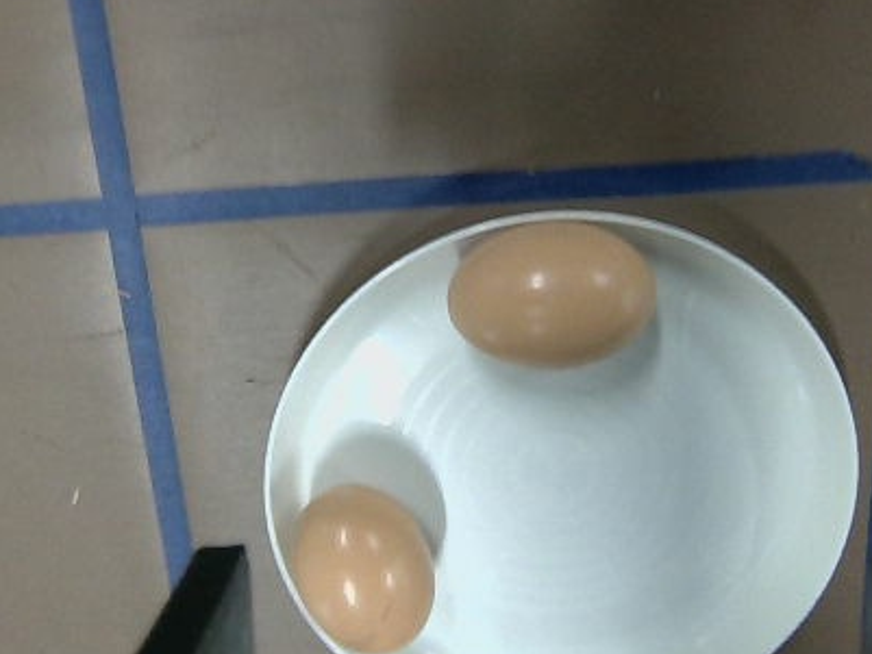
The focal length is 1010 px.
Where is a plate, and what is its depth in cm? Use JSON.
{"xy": [644, 529], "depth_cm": 33.5}
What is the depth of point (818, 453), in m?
0.319
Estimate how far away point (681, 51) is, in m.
0.294
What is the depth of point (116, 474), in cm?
33.5
